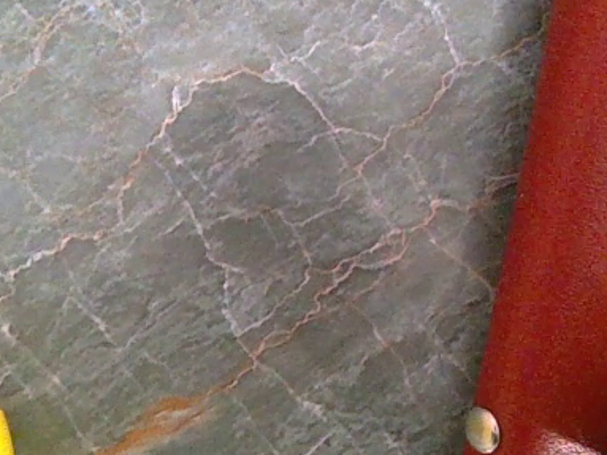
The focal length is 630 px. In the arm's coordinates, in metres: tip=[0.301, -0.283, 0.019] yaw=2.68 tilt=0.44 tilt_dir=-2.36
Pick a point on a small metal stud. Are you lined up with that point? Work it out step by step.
Small metal stud: pixel (481, 422)
Going straight down, the gripper lands at: (308, 403)
Offset right in the picture ~ 0.026 m
Offset up in the picture ~ -0.001 m
Picture right, in the arm's axes = (cos(yaw), sin(yaw)) = (cos(2.68), sin(2.68)) = (-0.895, 0.445)
Picture up, in the arm's axes = (-sin(yaw), cos(yaw)) = (-0.445, -0.895)
Move = offset right * picture right + offset up * picture up = 0.026 * (-0.895, 0.445) + (-0.001) * (-0.445, -0.895) = (-0.023, 0.012) m
Target = tip + move = (0.301, -0.283) + (-0.023, 0.012) = (0.278, -0.271) m
Distance to move = sqrt((-0.023)**2 + 0.012**2) = 0.026 m
Lined up (within 0.02 m)? 0.026 >= 0.02, so no
